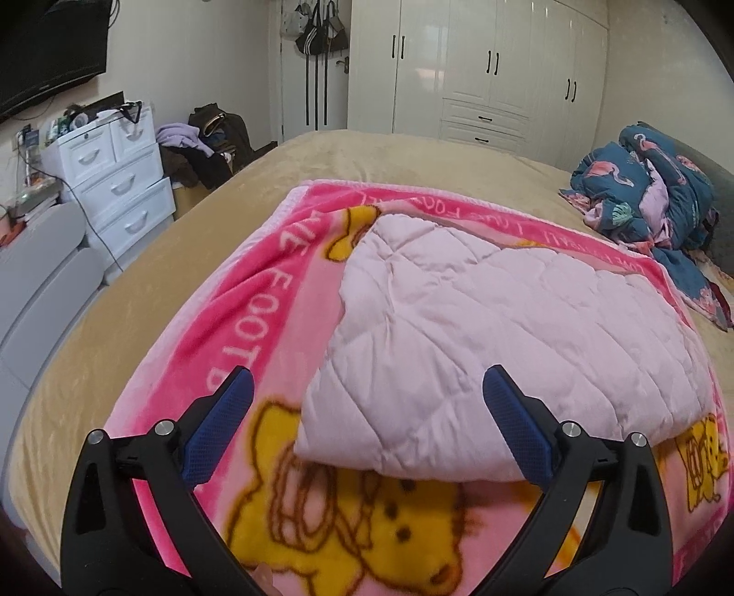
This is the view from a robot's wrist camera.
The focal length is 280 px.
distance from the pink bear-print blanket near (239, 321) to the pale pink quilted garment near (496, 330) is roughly 28.2 cm
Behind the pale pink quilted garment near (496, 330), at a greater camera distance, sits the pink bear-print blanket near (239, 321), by 11.6 cm.
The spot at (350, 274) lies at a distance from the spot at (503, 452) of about 19.4 cm.
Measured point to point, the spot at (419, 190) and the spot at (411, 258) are 40.6 cm apart.
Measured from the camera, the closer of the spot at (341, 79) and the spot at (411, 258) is the spot at (411, 258).
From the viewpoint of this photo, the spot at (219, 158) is 131.9 cm away.
